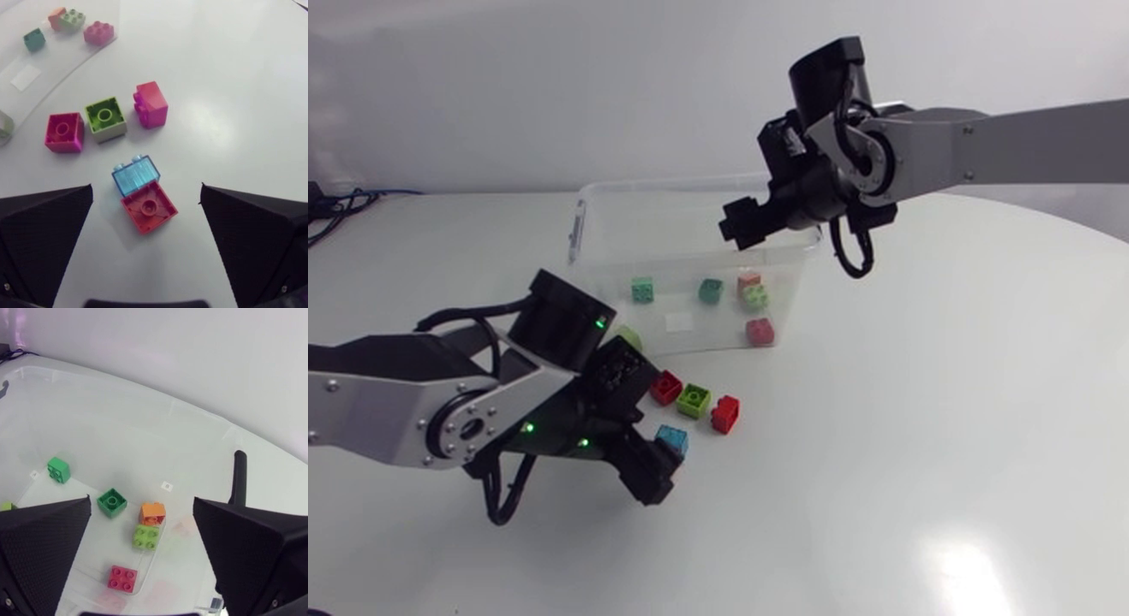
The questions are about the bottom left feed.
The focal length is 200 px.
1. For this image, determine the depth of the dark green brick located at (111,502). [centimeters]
27.6 centimeters
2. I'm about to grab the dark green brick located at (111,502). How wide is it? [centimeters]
3.6 centimeters
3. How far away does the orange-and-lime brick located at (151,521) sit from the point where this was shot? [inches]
10.2 inches
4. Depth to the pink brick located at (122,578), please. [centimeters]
20.0 centimeters
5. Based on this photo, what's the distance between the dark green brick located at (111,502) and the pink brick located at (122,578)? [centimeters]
11.2 centimeters
